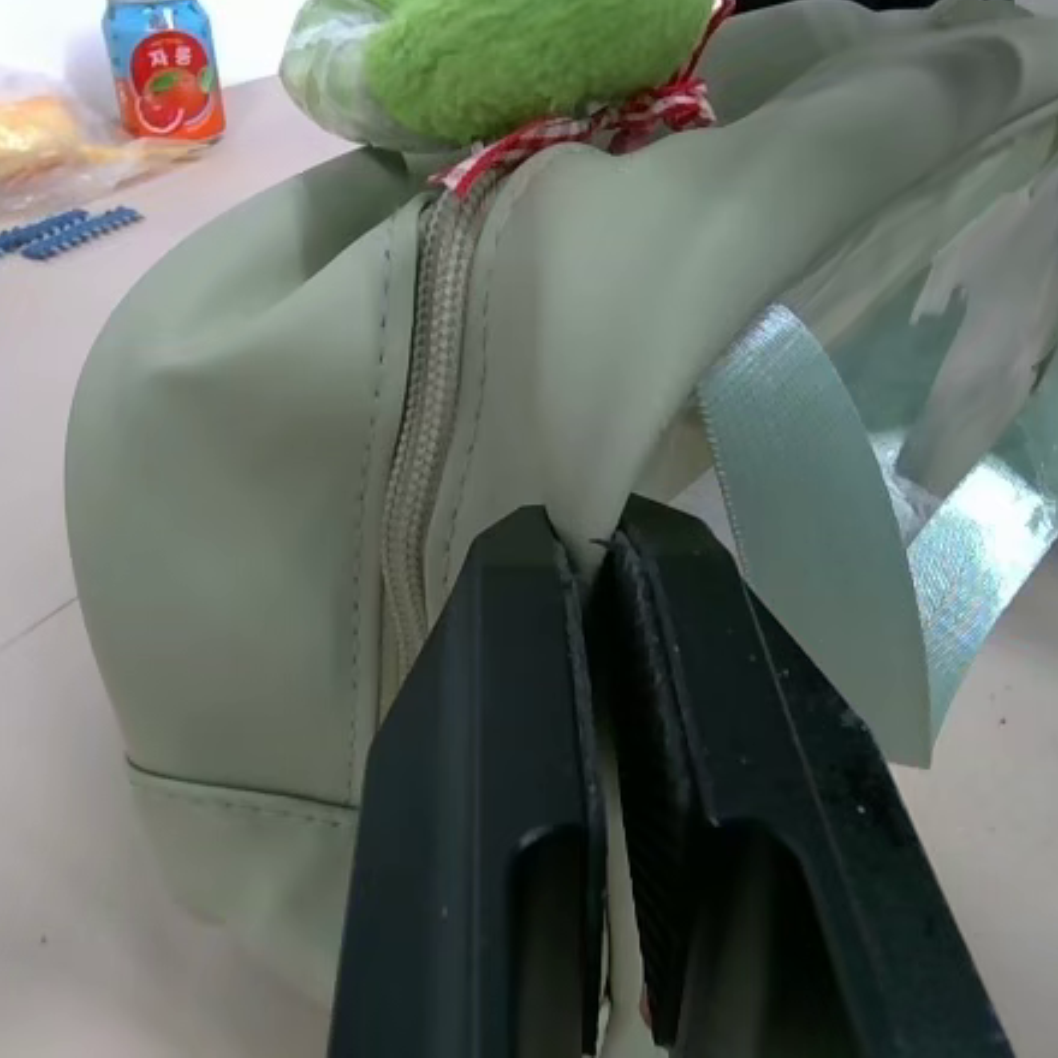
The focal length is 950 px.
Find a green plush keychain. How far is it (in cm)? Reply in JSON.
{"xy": [578, 13], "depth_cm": 12.3}
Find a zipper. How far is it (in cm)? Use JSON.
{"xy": [450, 227], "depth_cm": 11.9}
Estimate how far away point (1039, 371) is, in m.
0.210
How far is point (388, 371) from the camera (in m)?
0.118
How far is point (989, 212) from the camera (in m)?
0.158
